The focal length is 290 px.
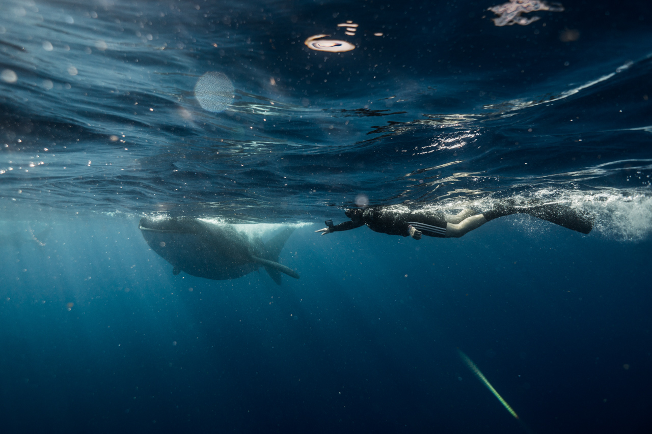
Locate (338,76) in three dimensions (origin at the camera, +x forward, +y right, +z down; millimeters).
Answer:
(4914, 223, -2409)

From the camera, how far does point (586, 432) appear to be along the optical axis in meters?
22.3

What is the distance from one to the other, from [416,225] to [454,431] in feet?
70.8

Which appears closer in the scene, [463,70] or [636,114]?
[463,70]

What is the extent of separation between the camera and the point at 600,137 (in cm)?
700

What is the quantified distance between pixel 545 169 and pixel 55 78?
13.0 metres

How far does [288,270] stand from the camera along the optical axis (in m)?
15.0

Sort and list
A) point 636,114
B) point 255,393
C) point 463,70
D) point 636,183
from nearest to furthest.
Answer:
point 463,70 < point 636,114 < point 636,183 < point 255,393

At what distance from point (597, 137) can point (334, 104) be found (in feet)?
21.7

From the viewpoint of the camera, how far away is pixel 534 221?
54.5m

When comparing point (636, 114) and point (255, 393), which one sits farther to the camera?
point (255, 393)

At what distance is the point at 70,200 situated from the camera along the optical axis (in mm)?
18281

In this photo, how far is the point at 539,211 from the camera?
914 centimetres

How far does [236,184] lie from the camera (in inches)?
473

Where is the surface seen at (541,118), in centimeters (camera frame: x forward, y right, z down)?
(613, 460, -211)

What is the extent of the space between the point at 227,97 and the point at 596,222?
3048 cm

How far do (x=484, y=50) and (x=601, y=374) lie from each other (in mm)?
66119

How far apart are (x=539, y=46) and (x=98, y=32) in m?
6.34

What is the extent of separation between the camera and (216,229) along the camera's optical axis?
51.2ft

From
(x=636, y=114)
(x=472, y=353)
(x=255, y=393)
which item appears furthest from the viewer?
(x=472, y=353)

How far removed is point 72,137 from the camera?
305 inches

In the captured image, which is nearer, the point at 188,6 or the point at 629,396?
the point at 188,6

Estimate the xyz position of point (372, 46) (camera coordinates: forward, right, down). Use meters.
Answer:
(4.21, 0.68, -2.52)
